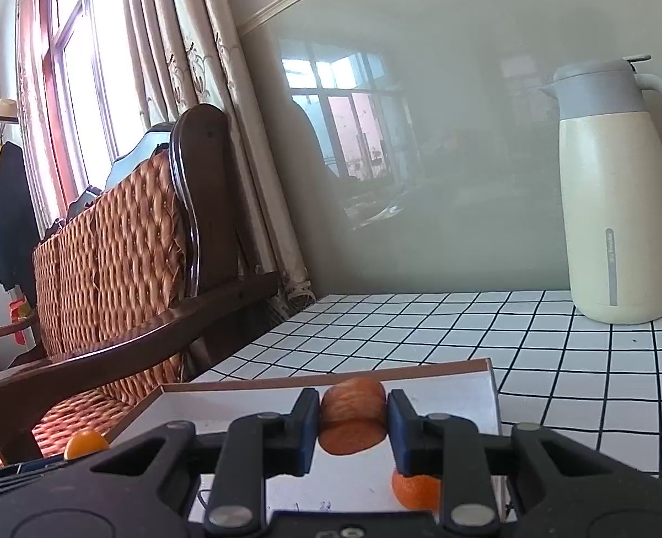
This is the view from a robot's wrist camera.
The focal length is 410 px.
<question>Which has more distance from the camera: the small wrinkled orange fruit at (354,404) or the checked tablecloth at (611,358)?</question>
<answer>the checked tablecloth</answer>
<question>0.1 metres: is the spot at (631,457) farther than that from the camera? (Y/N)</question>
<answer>Y</answer>
